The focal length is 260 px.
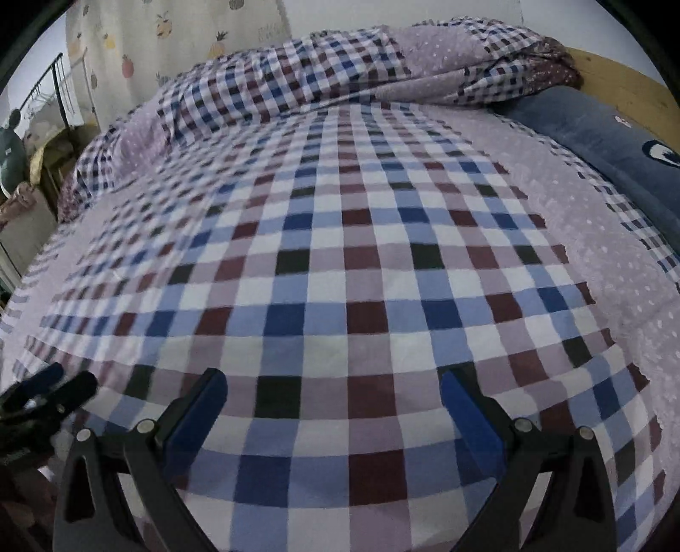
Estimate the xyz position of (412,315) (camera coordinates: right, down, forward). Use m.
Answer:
(0.047, 0.013, 0.154)

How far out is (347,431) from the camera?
0.114 meters

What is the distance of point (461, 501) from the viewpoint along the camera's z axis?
0.263 ft

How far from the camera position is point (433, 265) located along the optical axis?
17.8cm

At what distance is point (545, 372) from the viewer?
11.4 cm

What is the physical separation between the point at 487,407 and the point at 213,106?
74.4 cm

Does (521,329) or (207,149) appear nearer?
(521,329)

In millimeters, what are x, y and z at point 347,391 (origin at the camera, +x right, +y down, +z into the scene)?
(6, 51, 128)

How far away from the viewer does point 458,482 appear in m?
0.087

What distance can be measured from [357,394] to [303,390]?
29 millimetres

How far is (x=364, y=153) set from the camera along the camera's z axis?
311mm

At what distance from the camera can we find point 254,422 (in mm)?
119

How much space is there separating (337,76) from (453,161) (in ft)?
1.308

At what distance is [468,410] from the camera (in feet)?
0.257

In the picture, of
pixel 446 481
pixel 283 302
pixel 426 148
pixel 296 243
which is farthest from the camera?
pixel 426 148

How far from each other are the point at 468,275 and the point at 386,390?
10.4 cm

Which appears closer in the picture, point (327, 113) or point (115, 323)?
point (115, 323)

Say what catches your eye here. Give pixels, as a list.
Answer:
- dark blue pillow [595,127]
